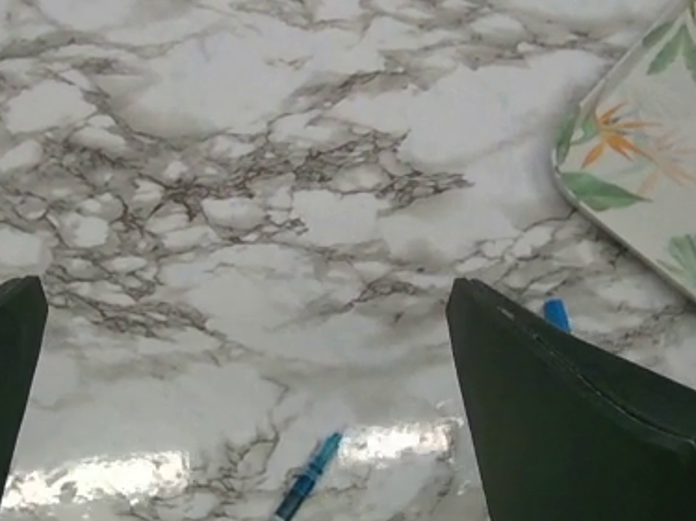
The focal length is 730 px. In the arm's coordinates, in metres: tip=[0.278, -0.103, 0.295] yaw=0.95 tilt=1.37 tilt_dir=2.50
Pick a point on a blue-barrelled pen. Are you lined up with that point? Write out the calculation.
Blue-barrelled pen: pixel (305, 481)
Where the gripper would land if lowered vertically: (199, 486)
Error right in the picture: about 0.057 m
Error up in the picture: about 0.003 m
Picture right, in the arm's axes = (cos(yaw), sin(yaw)) = (cos(0.95), sin(0.95)) = (0.582, 0.813)
Picture up, in the arm's axes = (-sin(yaw), cos(yaw)) = (-0.813, 0.582)
Move = error right * picture right + error up * picture up = 0.057 * (0.582, 0.813) + 0.003 * (-0.813, 0.582) = (0.031, 0.048) m
Goal = tip + move = (0.278, -0.103) + (0.031, 0.048) = (0.309, -0.055) m
Length of the move = sqrt(0.031^2 + 0.048^2) = 0.057 m
Lined up (within 0.02 m)? 0.057 >= 0.02, so no
